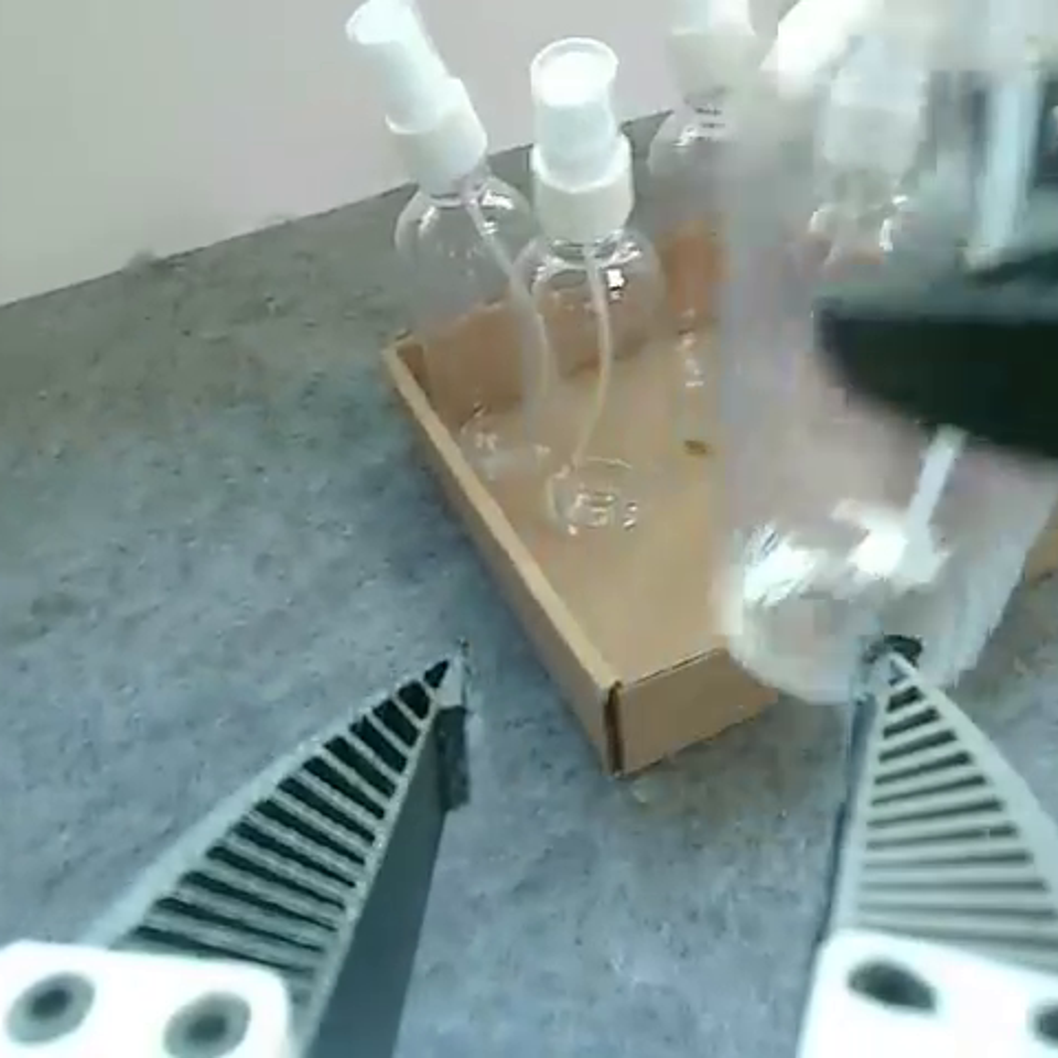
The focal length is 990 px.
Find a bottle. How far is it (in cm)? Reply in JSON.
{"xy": [591, 274], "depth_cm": 24.3}
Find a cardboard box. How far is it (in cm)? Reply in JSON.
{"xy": [611, 605], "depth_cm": 28.9}
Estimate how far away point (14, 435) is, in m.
0.385
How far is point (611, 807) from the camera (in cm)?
24.9
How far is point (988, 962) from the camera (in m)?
0.074
